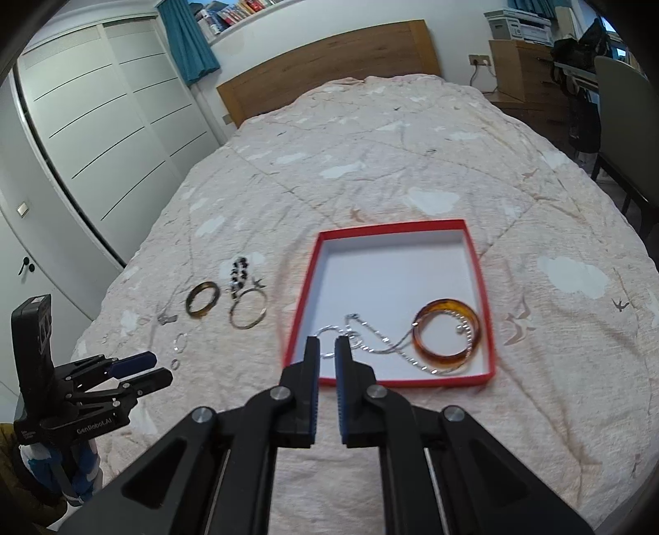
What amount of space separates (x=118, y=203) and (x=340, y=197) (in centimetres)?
126.6

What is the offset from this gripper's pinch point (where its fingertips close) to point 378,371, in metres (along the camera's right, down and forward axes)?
(0.053, 0.061, 0.118)

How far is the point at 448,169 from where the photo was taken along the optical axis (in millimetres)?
438

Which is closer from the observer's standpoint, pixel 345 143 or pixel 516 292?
pixel 516 292

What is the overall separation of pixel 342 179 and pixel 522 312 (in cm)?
45.4

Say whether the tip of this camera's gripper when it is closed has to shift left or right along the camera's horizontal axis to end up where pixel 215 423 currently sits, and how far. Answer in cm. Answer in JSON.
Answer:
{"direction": "left", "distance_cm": 3.5}

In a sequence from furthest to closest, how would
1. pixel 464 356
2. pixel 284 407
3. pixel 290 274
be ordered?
pixel 290 274 → pixel 464 356 → pixel 284 407

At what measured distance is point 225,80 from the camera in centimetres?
140.4

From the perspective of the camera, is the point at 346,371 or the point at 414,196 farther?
the point at 414,196

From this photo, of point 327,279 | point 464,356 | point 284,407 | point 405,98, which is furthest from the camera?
point 405,98

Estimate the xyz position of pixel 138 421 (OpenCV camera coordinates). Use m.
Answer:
(-0.317, 0.243, 0.287)

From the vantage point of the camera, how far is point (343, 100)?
1054 millimetres

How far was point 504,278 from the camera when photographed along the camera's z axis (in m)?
0.248

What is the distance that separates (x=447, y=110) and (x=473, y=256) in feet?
2.471

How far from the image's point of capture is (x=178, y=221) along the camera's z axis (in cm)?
77.7

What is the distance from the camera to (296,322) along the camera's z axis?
28.1cm

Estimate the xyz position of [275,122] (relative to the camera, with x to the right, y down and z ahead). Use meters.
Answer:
(-0.278, -0.858, 1.194)

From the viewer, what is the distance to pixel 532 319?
20.3cm

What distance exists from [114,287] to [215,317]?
0.636 m

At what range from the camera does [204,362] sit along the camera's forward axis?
335 mm

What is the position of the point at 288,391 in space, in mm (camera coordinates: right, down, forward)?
(-12, 38, 77)

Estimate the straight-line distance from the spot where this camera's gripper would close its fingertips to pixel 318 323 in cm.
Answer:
18.1

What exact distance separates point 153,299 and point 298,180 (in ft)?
1.515

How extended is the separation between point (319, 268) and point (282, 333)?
3.93 inches

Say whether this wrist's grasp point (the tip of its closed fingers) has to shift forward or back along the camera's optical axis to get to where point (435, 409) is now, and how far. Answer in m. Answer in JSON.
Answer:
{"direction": "forward", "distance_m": 0.064}

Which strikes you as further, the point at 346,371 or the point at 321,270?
the point at 321,270

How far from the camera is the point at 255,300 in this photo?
1.222ft
